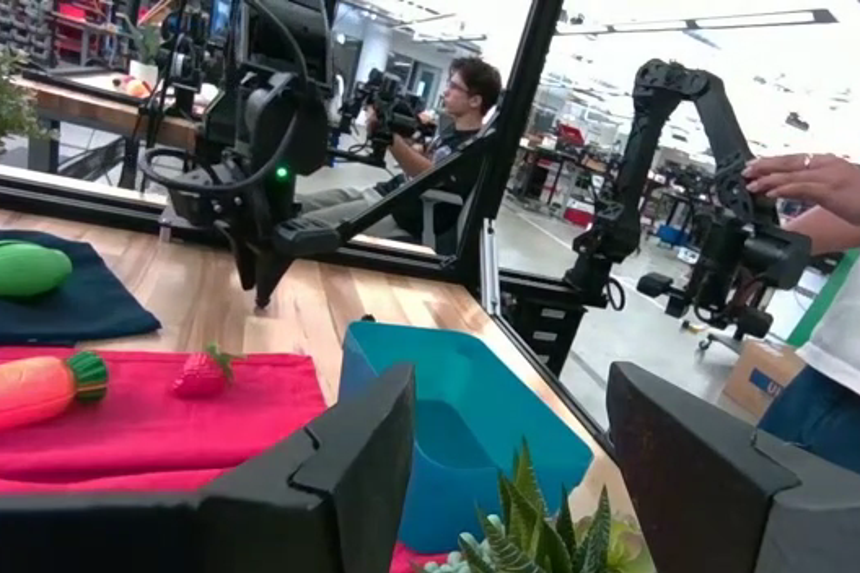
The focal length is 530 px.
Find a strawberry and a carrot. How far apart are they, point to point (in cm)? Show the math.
Strawberry: at (204, 380), depth ≈ 38.8 cm
Carrot: at (20, 391), depth ≈ 30.3 cm
Offset across the image ≈ 6.5 cm
Depth offset = 38.8 − 30.3 = 8.5 cm
Straight-line distance = √(offset across the image² + depth offset²) = √(6.5² + 8.5²) = 10.7 cm
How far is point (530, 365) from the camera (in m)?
0.630
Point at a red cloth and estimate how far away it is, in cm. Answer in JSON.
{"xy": [150, 440], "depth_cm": 32.8}
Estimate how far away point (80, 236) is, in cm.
59.2
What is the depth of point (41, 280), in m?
0.428
